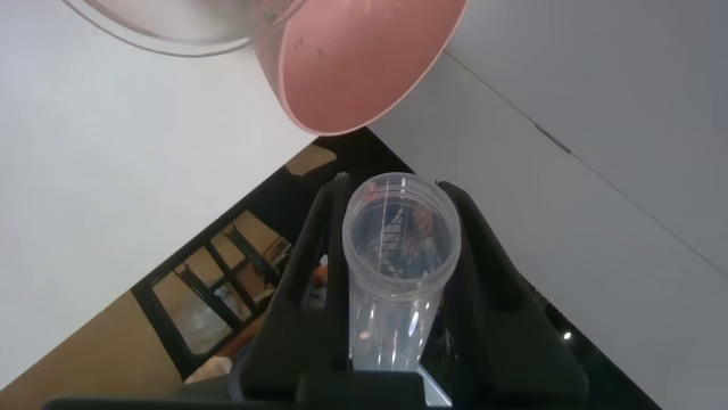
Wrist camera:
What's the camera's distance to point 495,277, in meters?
~0.087 m
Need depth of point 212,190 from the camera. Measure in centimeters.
~33.1 cm
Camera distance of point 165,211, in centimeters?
~30.7 cm
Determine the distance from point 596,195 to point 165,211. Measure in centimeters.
~41.2 cm
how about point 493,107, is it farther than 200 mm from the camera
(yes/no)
yes
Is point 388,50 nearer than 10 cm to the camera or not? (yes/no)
no
